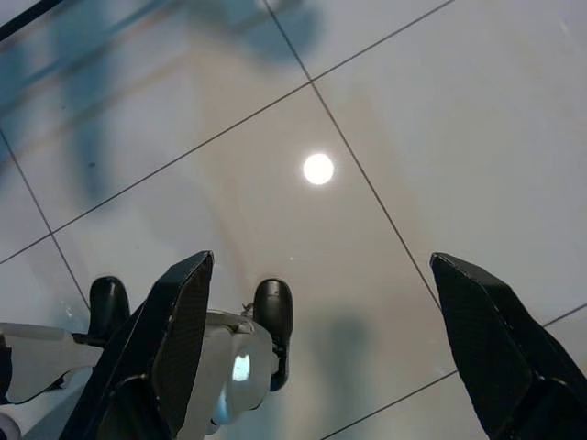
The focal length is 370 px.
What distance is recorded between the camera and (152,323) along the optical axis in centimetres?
7.6

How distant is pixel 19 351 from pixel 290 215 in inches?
15.88

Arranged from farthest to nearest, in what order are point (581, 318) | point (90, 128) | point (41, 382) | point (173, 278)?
point (90, 128) > point (581, 318) > point (41, 382) > point (173, 278)

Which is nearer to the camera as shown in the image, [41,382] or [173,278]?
[173,278]

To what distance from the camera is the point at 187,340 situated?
8.5 centimetres

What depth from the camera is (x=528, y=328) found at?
0.075m

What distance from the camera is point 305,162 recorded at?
651 millimetres

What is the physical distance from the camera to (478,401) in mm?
85

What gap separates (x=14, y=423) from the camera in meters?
0.695

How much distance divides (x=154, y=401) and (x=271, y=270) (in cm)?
56.7

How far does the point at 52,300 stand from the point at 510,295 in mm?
776

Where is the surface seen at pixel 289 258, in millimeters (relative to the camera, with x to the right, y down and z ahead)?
(-7, 77, 630)

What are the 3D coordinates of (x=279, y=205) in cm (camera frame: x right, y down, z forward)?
(-2.5, -1.4, 63.8)

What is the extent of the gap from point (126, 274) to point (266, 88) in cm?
41.6

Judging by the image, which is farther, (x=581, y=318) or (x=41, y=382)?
(x=581, y=318)

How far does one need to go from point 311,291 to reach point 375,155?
25.2 centimetres

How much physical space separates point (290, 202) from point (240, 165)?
10.9 cm

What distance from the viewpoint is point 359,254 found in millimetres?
621

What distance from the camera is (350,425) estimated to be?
23.60 inches

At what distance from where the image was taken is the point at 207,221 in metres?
0.649

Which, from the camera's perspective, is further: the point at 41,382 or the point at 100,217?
the point at 100,217

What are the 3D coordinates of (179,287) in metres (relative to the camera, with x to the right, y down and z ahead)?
(-0.027, 0.017, 0.086)

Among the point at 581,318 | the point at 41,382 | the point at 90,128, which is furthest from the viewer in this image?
the point at 90,128
